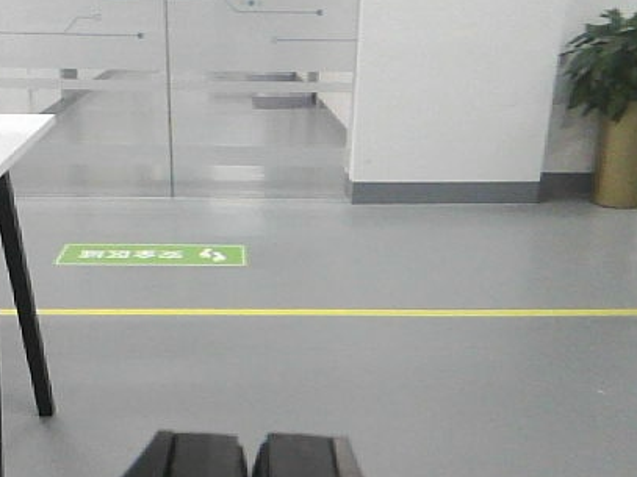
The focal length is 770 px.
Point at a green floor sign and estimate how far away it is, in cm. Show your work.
Location: (75, 254)
Endpoints: (60, 254), (244, 254)
Size in the image = 244 − 60 = 184 px
Real size ≈ 73.0 cm
Depth = focal length × real size ÷ size in the image = 770 × 73.0 ÷ 184 = 305.5 cm
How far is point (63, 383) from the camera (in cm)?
208.2
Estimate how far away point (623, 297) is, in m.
2.760
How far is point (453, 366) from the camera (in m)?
2.218
